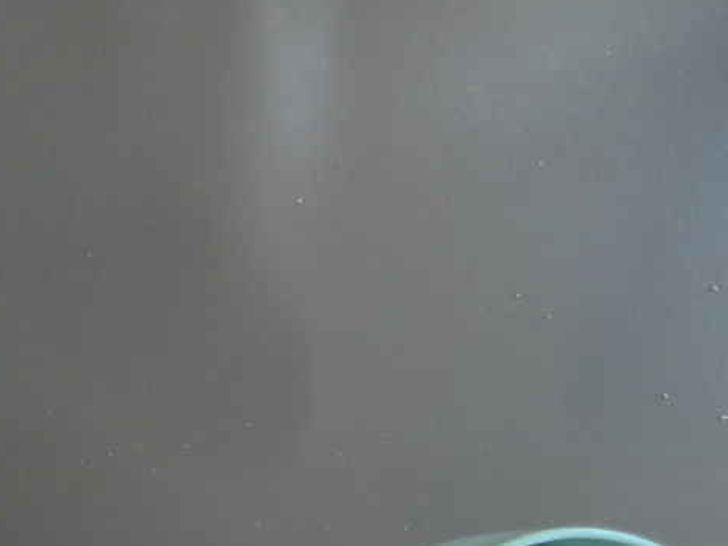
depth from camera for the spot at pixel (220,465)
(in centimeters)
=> I'd estimate 29.6 centimeters.
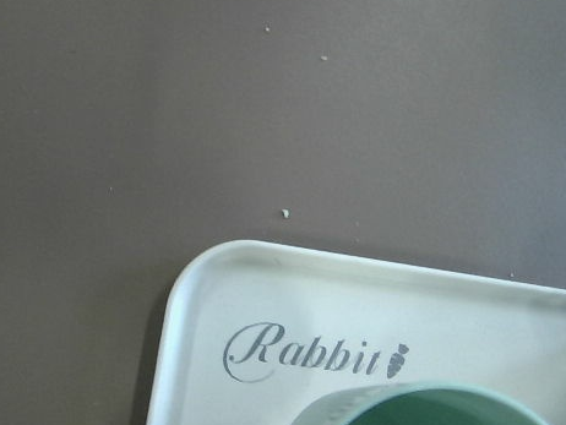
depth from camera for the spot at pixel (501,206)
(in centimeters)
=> I'd estimate 30.0 centimeters.
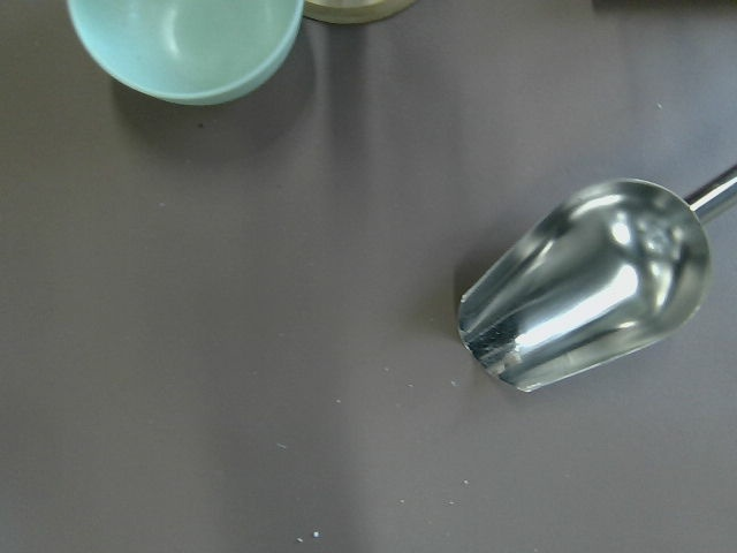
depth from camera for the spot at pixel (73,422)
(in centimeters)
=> I'd estimate 34.7 centimeters.
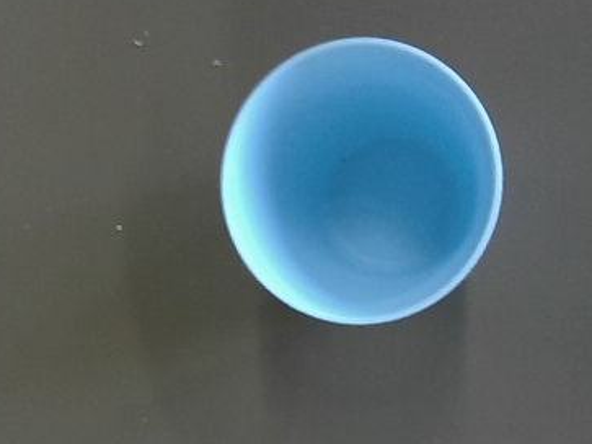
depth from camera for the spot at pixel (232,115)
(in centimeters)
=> I'd estimate 30.5 centimeters.
